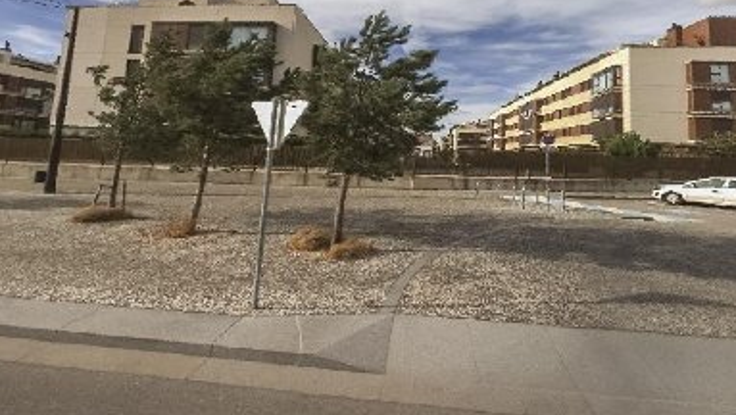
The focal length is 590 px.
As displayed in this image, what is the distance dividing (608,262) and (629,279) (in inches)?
57.3

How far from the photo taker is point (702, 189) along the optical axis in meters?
27.3

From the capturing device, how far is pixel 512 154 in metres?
35.8

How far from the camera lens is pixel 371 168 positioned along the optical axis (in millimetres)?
11747

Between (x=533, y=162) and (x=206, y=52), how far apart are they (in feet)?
85.0

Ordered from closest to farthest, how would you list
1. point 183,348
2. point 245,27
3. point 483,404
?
point 483,404 → point 183,348 → point 245,27

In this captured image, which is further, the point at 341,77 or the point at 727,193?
the point at 727,193

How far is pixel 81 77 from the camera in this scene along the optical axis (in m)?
51.1

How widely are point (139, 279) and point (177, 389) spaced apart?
448cm

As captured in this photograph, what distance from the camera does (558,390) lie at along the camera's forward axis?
19.1 ft

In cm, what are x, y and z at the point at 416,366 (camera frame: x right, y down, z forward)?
(50, 158, 637)

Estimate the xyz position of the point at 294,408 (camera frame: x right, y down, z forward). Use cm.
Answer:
(-62, 165, 529)

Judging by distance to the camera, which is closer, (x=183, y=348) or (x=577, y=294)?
(x=183, y=348)

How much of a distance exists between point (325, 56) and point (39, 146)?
2971 cm

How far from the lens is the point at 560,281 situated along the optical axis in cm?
991

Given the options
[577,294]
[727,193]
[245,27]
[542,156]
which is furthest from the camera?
[245,27]

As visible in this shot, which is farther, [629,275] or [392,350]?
[629,275]

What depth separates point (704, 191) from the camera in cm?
2711

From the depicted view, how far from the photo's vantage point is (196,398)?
540cm

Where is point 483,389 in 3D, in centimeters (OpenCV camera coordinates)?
(109, 165, 584)

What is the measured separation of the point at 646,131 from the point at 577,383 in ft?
213

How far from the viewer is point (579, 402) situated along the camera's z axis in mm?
5610

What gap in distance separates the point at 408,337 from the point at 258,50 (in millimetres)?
8696
